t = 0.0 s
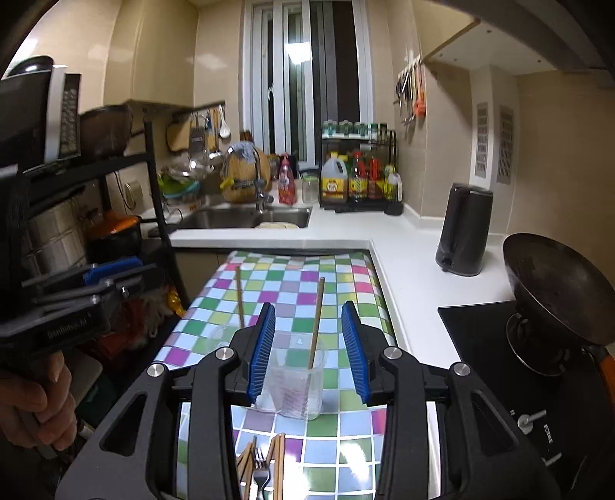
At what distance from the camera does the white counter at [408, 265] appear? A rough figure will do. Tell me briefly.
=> Looks like 64 cm.
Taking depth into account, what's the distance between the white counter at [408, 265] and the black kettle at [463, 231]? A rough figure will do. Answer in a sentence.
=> That's roughly 19 cm.
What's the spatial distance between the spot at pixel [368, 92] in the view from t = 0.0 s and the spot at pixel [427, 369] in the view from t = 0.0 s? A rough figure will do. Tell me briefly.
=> roughly 147 cm
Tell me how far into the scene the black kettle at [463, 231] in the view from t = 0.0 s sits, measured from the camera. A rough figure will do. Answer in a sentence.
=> Its depth is about 53 cm.
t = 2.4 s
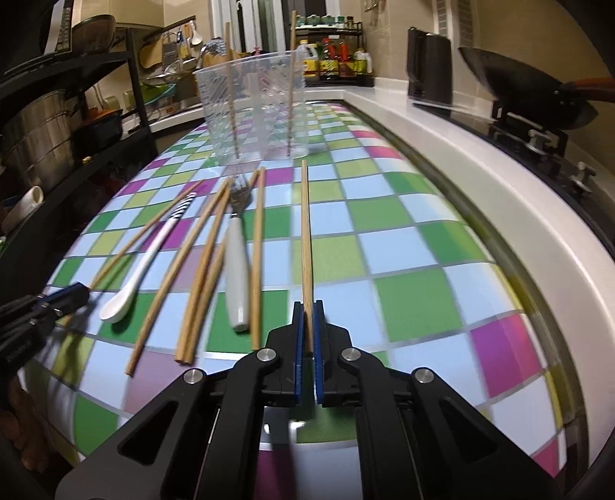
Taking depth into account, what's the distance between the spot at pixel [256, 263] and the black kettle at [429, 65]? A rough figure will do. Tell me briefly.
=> 74 cm or so.
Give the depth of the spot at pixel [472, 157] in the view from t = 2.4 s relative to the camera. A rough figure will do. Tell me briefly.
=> Somewhere near 17 cm.
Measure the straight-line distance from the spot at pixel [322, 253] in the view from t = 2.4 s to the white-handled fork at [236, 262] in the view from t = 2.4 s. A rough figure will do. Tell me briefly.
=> Just about 6 cm.
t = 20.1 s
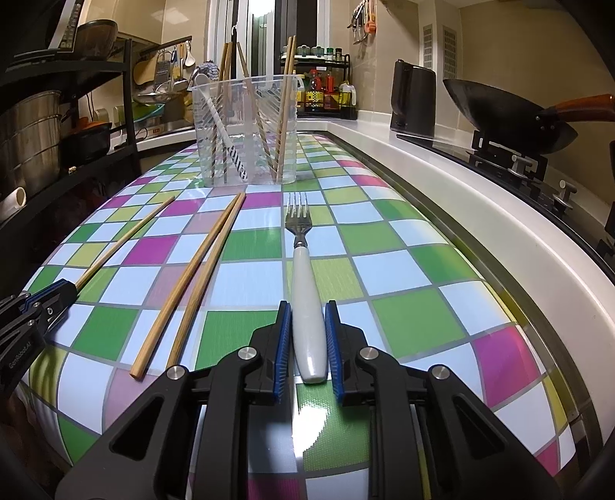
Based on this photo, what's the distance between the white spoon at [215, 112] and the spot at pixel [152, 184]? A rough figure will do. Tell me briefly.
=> Estimated: 19 cm.
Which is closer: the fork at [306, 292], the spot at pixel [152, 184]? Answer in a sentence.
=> The nearer one is the fork at [306, 292].
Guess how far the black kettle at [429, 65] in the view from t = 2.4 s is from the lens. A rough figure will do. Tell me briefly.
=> Approximately 46 cm.
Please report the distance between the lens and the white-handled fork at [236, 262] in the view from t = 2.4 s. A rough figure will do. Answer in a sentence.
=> The camera is 15 cm from the white-handled fork at [236, 262] in the view from t = 2.4 s.
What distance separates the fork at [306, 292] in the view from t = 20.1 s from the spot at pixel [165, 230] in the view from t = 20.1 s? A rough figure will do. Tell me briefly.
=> About 18 cm, straight-line.
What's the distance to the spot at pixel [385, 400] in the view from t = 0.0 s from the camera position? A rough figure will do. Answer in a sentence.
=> Its depth is about 6 cm.
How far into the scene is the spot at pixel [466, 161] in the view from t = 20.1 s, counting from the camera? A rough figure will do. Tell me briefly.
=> 31 cm.
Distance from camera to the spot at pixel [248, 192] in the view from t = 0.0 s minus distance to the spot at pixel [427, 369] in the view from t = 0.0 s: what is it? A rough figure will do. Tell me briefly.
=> About 120 cm.
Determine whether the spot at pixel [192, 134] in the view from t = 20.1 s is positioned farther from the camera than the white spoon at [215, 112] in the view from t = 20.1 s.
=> Yes
